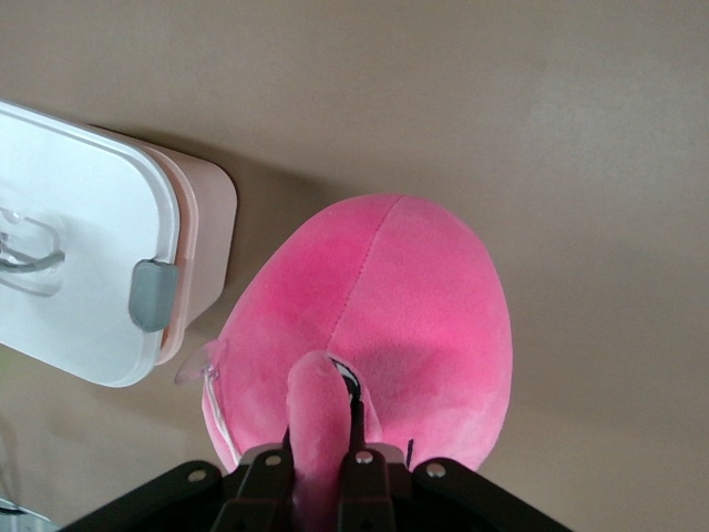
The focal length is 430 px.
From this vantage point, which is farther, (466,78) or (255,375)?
(466,78)

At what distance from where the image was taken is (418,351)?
184 mm

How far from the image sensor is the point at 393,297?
19.1 cm

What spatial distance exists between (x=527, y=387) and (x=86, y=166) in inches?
21.06

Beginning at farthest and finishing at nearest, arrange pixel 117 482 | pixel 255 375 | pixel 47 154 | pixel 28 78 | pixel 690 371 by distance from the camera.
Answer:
pixel 117 482 > pixel 28 78 > pixel 690 371 > pixel 47 154 > pixel 255 375

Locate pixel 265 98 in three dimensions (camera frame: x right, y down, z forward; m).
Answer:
(-0.106, -0.197, 0.495)

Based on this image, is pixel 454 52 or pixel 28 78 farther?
pixel 28 78

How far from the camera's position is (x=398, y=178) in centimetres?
48.7

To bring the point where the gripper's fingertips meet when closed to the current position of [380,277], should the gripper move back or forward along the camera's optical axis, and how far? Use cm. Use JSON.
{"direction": "forward", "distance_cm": 3.0}

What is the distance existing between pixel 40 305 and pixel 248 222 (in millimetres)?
244

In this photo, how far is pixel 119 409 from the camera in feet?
2.283

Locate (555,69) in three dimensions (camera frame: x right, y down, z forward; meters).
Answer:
(0.196, -0.196, 0.420)

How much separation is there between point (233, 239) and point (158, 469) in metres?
0.440

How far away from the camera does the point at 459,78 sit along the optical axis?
442 mm

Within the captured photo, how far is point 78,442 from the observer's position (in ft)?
2.435

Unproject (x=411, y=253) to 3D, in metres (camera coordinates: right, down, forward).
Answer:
(0.026, -0.007, 0.202)

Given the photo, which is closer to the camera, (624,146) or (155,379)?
(624,146)

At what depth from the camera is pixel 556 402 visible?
517mm

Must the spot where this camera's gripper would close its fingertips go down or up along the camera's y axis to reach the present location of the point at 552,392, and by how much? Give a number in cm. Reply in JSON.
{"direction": "down", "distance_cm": 9.1}

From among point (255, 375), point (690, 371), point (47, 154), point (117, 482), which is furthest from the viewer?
point (117, 482)

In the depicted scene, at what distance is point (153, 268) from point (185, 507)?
34.0 cm

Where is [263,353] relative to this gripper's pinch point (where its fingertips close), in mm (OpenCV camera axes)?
(-30, -23, 20)

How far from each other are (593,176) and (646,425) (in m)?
0.301

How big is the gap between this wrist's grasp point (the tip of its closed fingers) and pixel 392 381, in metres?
0.031

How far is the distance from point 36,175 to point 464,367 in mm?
451

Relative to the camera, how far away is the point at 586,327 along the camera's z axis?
19.03 inches

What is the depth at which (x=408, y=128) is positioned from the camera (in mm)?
468
